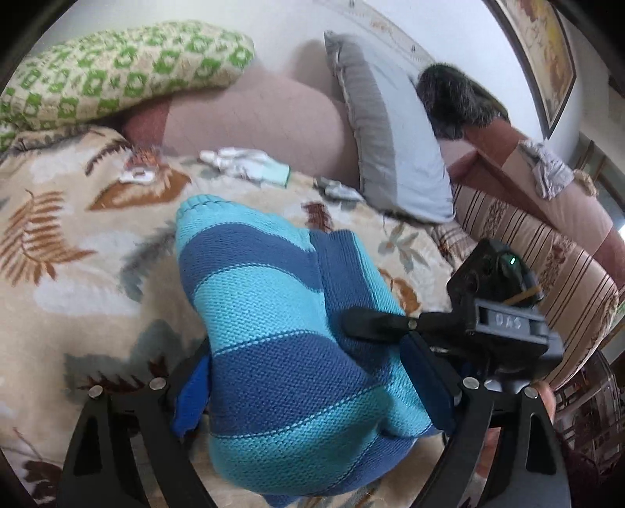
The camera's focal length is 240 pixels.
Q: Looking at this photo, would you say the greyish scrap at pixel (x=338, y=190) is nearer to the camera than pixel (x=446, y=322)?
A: nope
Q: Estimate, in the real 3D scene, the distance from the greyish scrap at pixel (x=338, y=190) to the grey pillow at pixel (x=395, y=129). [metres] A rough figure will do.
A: I'd say 0.20 metres.
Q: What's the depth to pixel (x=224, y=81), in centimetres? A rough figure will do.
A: Approximately 30 centimetres.
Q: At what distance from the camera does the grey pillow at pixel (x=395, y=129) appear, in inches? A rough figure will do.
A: Looks like 17 inches.
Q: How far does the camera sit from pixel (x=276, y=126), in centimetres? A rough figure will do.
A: Estimated at 43 centimetres.
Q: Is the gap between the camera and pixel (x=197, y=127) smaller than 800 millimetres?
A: yep
